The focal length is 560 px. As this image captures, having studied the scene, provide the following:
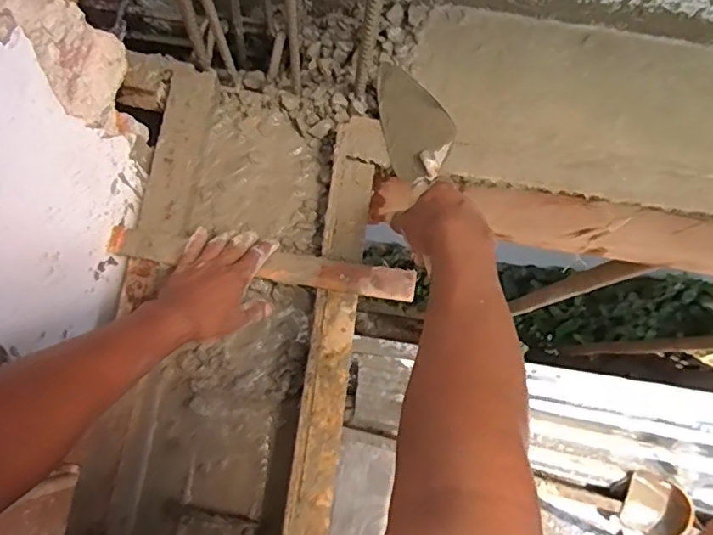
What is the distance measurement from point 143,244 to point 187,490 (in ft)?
0.943

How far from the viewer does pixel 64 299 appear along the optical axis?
0.547 metres

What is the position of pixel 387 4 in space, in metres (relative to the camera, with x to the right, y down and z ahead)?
(0.040, -0.343, 0.731)

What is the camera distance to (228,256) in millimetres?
591

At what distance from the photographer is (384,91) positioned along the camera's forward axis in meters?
0.677

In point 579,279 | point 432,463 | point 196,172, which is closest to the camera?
point 432,463

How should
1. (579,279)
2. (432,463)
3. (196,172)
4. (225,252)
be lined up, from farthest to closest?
(579,279)
(196,172)
(225,252)
(432,463)

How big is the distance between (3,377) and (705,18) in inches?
32.32

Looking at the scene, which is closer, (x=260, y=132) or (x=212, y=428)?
(x=212, y=428)

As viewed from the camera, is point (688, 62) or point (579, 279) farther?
point (579, 279)

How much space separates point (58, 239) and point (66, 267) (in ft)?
0.114

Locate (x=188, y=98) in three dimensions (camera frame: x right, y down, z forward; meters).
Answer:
(-0.208, -0.208, 0.678)

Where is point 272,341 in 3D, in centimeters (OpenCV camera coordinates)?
(-10.2, 8.9, 66.3)

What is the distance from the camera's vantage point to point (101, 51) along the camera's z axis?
0.570 meters

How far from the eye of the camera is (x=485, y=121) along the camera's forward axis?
2.286 feet

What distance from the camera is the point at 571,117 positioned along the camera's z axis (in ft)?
2.316

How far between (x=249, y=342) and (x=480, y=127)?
384mm

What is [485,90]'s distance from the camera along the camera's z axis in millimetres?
708

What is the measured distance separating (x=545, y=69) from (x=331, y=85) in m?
0.272

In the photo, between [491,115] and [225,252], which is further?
[491,115]

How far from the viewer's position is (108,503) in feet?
1.913

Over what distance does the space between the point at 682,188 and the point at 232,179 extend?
543mm

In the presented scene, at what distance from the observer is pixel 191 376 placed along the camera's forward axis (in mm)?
655
